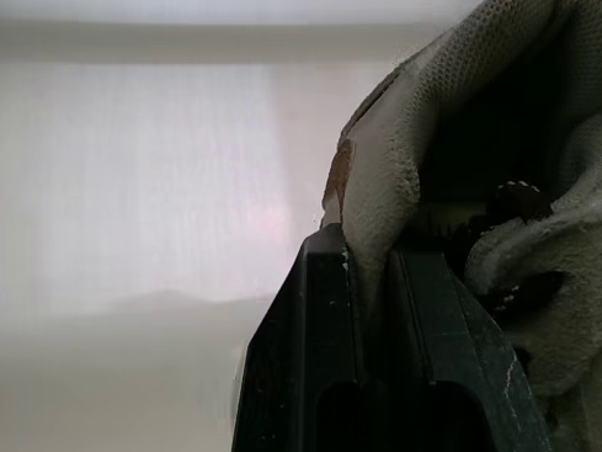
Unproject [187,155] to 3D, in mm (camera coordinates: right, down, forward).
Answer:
(-204, -129, 886)

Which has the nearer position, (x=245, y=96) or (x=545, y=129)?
(x=545, y=129)

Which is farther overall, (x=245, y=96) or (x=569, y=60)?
(x=245, y=96)

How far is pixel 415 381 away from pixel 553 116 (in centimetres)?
6.1

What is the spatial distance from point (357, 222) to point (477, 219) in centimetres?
2.4

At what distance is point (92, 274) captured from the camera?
82.8 cm

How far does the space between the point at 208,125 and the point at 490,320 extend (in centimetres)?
87.6

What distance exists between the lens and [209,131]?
897 mm

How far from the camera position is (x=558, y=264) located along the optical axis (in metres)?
0.08

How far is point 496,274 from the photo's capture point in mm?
79

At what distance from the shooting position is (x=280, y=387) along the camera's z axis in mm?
63

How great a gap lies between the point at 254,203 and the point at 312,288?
80.8cm

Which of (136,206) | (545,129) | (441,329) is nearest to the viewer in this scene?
(441,329)

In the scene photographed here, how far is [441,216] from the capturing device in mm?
97

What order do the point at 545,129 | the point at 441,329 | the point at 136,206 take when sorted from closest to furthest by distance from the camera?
the point at 441,329, the point at 545,129, the point at 136,206

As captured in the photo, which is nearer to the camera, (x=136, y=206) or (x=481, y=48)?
(x=481, y=48)

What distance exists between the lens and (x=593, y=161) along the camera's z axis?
8.6cm

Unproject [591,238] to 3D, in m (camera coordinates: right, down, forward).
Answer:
(0.047, 0.002, 0.076)

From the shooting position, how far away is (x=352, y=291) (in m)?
0.07

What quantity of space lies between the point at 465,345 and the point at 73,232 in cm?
87.4

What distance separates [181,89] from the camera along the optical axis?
0.91 m

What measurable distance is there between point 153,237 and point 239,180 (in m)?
0.18

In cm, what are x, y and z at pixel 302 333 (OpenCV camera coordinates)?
(0.0, 1.4, 6.7)
